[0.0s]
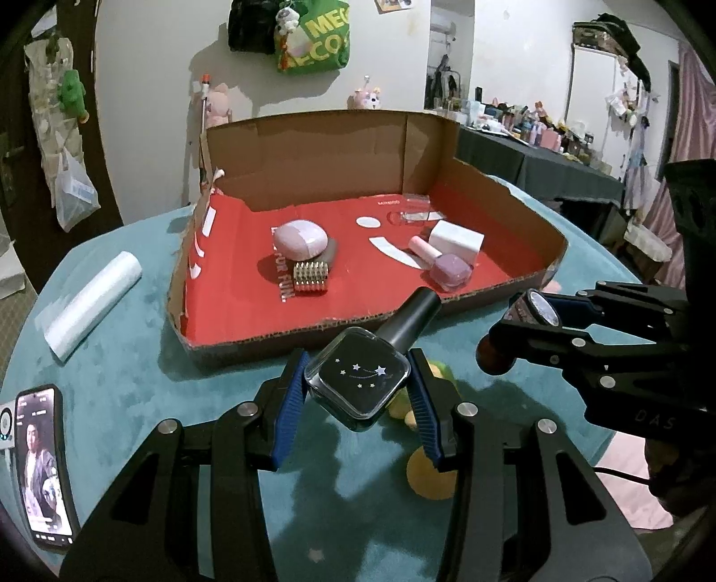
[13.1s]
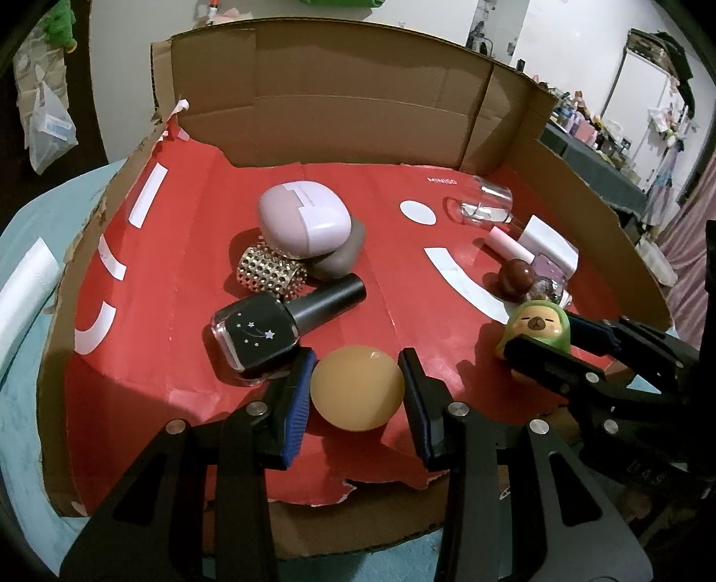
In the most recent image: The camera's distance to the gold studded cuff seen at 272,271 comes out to 12.9 cm.
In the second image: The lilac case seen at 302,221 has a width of 4.6 cm.
